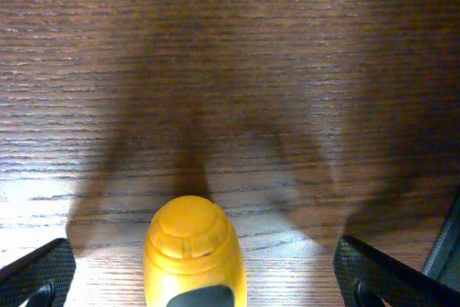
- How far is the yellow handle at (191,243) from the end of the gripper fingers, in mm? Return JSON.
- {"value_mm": 30}
